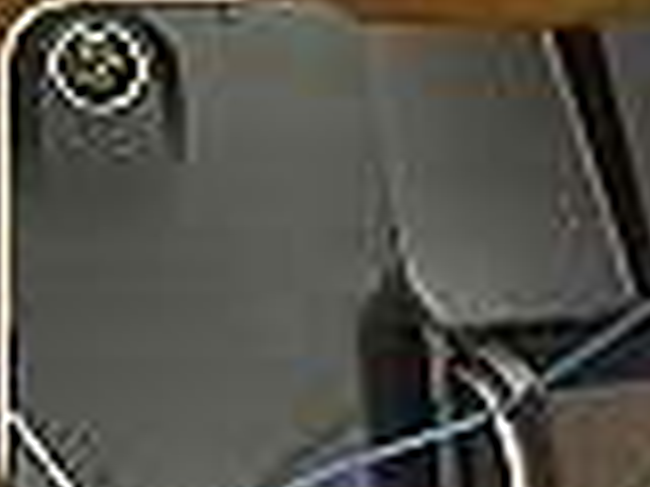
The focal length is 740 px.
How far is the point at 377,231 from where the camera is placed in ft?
1.494

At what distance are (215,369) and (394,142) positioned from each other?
0.667 ft

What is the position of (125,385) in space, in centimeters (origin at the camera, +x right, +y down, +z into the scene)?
(-10.8, 7.7, 40.3)

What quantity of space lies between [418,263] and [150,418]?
0.195 m

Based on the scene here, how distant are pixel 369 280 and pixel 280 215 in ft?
0.219

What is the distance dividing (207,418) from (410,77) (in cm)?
28.0

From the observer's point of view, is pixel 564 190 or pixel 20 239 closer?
pixel 20 239

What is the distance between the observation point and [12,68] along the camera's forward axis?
0.429 meters

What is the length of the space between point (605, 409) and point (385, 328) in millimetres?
145

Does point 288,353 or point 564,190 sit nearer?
point 288,353

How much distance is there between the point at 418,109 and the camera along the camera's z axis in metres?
0.525

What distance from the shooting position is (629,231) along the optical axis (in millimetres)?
529

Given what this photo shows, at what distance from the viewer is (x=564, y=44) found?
581mm

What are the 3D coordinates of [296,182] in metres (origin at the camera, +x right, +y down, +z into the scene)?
(-0.018, -0.038, 0.453)

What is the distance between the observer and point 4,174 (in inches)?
16.35

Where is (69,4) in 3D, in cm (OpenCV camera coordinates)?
(-15.6, -14.6, 44.4)

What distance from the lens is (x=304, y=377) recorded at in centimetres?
42.1

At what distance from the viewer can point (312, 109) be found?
0.468 meters

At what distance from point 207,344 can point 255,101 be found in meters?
0.155

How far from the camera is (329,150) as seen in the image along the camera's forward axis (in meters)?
0.463
